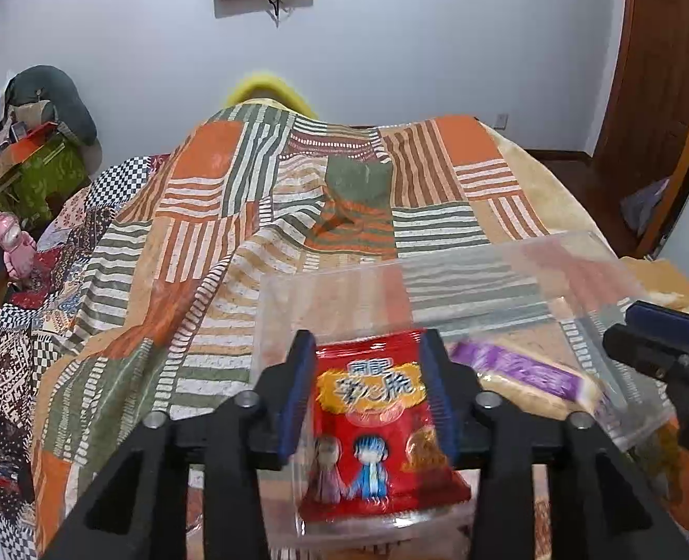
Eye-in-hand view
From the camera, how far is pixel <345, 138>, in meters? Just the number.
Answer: 0.643
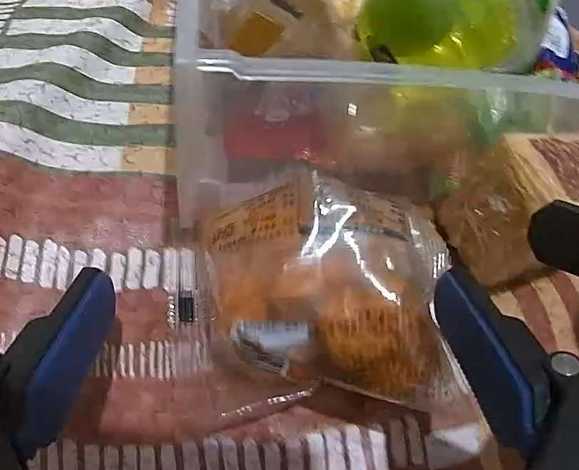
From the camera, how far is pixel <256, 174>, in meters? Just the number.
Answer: 0.134
